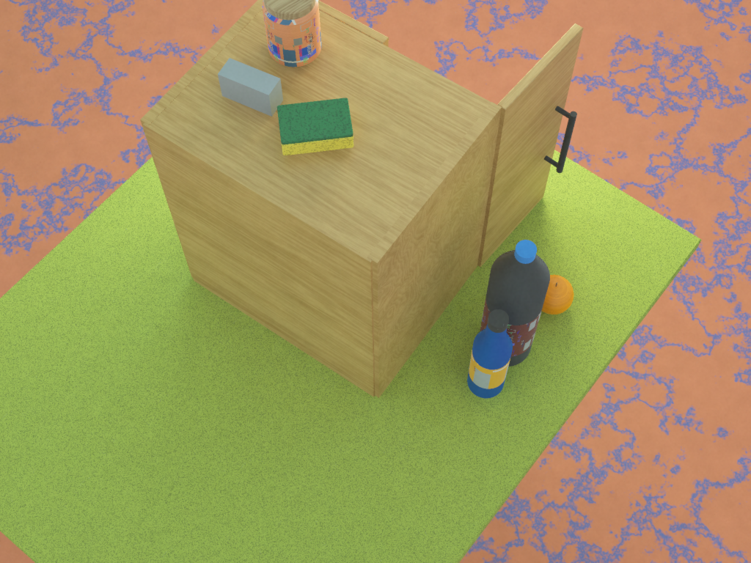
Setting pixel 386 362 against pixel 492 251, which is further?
pixel 492 251

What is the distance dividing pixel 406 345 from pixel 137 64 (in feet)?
5.642

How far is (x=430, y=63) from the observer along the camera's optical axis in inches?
122.53

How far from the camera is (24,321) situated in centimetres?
183.6

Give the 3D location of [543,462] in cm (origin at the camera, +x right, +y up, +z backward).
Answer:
(39.2, -42.4, -254.8)

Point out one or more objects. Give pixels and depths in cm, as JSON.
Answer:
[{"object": "sponge", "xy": [315, 126], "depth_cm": 143.4}, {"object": "block", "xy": [250, 86], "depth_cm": 144.6}]

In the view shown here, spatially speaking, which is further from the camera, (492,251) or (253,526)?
(492,251)

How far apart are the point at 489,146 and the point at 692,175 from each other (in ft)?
5.093

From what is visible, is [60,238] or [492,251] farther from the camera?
[60,238]

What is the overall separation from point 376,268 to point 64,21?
216.2 cm

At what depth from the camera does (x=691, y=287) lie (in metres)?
2.764

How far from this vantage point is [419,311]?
1.693m

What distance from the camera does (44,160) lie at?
116.66 inches

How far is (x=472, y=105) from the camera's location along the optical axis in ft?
4.880

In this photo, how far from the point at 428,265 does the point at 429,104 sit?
0.798 ft

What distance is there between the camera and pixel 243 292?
5.764ft

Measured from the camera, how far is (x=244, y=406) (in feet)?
5.775

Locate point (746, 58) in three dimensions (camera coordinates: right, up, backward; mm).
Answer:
(1061, 638, -3112)
